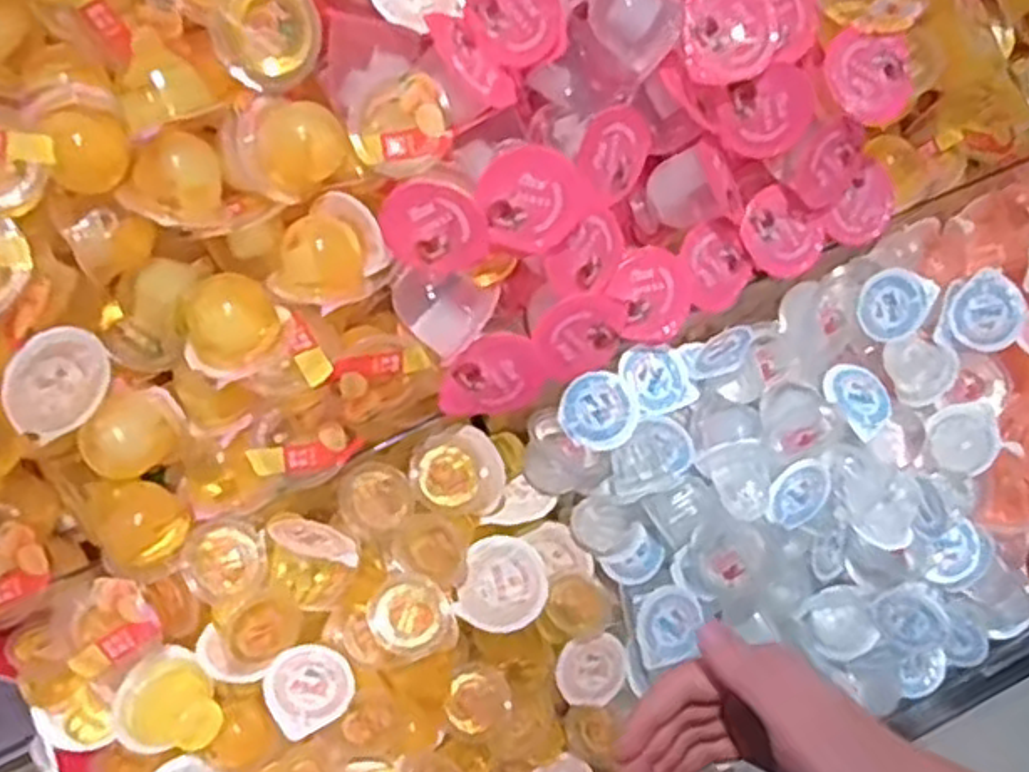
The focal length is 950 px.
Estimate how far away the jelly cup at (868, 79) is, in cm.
56.7
